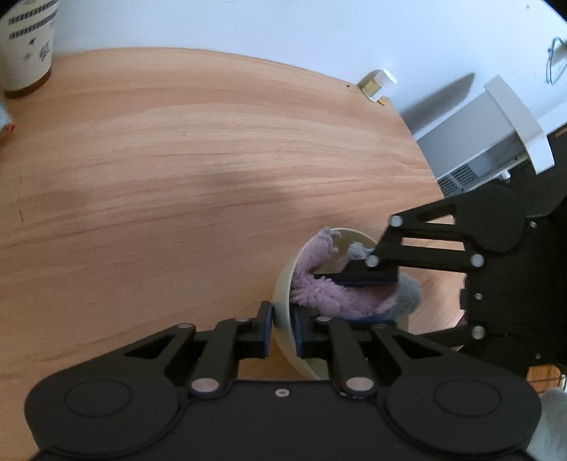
Tell me the distance between the camera and the point at 415,70. A rough figure will do.
=> Maybe 42 cm.
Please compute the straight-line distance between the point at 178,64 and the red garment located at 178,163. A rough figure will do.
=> I don't see any red garment in this image.
Find a bowl and give the pixel.
=> 283,308
